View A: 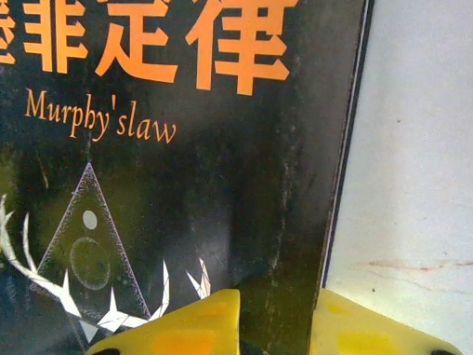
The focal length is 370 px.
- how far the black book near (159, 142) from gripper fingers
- 5.2 cm
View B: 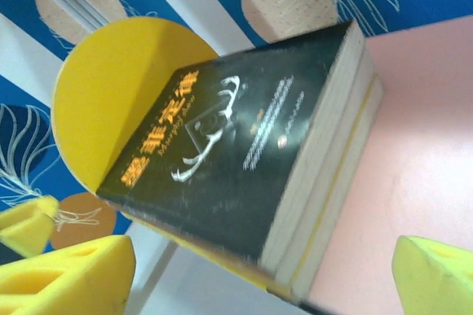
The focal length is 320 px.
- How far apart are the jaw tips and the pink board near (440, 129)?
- 12.3 cm
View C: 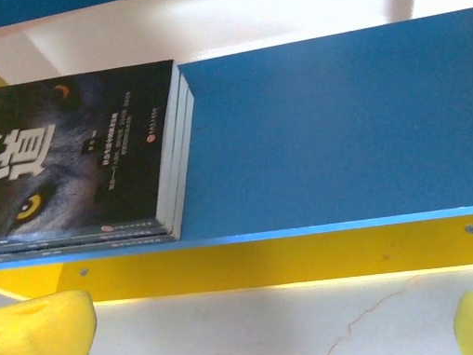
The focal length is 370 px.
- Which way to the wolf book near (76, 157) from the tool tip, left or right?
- left
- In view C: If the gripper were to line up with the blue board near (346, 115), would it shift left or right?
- right
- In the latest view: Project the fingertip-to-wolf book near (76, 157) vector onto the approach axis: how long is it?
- 18.2 cm
